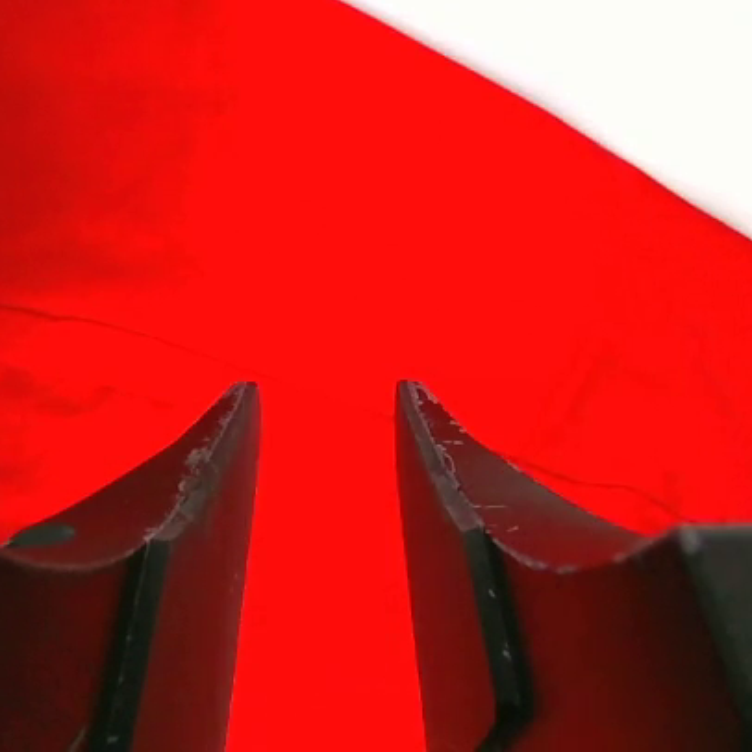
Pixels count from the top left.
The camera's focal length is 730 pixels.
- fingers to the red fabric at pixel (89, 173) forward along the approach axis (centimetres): 6.5
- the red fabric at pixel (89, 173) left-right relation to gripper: left
